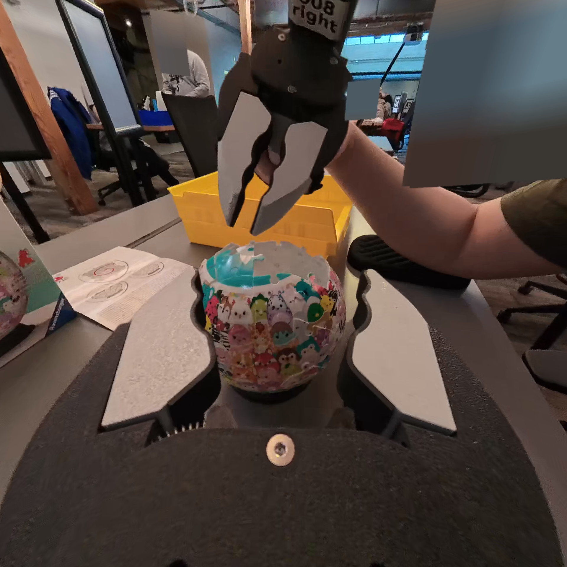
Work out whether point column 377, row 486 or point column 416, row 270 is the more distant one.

point column 416, row 270

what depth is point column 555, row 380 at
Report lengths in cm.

35.4

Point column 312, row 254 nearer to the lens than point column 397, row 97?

yes

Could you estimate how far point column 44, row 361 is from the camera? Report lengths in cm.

24.1

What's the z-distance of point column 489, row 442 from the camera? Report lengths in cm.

5.5

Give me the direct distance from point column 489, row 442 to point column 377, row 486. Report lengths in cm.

3.2

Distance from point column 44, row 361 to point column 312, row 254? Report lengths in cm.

34.4

